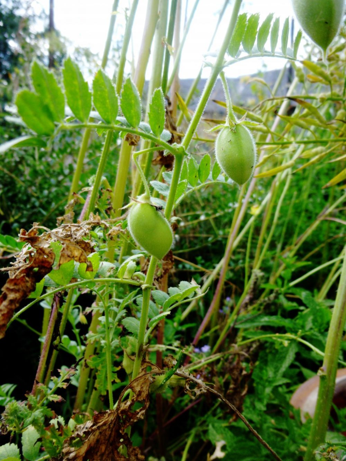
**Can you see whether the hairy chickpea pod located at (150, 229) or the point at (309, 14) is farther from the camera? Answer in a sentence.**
Between the hairy chickpea pod located at (150, 229) and the point at (309, 14), the one lying at greater depth is the point at (309, 14).

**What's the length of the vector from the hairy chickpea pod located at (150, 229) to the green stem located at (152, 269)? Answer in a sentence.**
From the hairy chickpea pod located at (150, 229) to the green stem located at (152, 269) it is 2.0 centimeters.

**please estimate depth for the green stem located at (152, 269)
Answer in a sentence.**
Seen from the camera, the green stem located at (152, 269) lies at a depth of 16.9 centimeters.

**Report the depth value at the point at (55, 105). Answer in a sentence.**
From the lens, the point at (55, 105) is about 13.2 centimeters away.

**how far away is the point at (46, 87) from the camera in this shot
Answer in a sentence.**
The range from the camera to the point at (46, 87) is 13.1 centimeters.

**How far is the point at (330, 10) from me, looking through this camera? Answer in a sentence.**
Looking through the camera, the point at (330, 10) is about 17.8 centimeters away.

